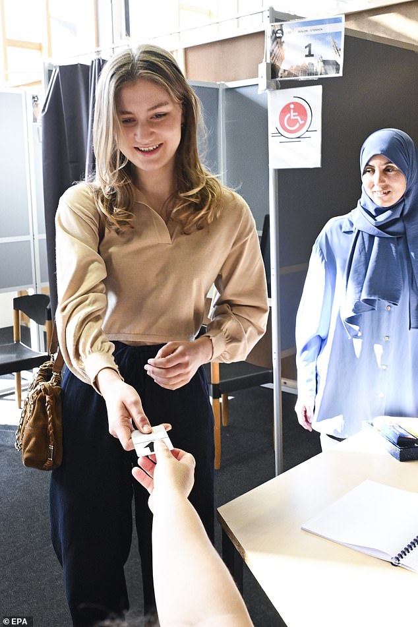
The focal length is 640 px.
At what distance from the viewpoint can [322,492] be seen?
1.49 meters

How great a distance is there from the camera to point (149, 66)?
4.47 feet

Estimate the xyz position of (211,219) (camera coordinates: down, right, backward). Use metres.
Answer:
(-0.22, 0.01, -1.48)

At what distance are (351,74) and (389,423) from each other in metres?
1.23

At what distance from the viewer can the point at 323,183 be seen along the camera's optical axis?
2.39m

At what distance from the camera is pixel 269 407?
14.2 feet

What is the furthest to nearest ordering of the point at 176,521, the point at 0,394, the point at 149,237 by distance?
the point at 0,394
the point at 149,237
the point at 176,521

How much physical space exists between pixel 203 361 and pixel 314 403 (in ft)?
2.65

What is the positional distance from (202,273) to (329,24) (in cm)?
92

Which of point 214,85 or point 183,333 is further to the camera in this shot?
point 214,85

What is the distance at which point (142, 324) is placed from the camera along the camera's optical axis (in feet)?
4.75

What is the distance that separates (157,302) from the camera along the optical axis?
144 centimetres

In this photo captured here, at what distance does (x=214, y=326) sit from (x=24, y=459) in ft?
1.82

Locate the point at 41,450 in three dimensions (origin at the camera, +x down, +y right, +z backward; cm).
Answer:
(31, -38, -147)

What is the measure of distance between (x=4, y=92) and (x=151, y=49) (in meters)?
3.20

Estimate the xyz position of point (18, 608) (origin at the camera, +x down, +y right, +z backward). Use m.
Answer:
(1.04, -0.67, -2.25)

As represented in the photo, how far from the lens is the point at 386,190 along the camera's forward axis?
6.27ft

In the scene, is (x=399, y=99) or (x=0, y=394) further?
(x=0, y=394)

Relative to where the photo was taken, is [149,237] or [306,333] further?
[306,333]

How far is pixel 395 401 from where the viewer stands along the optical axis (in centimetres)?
204

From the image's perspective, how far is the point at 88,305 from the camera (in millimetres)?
1352

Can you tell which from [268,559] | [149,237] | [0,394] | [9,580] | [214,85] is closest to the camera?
[268,559]

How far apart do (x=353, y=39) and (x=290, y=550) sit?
174cm
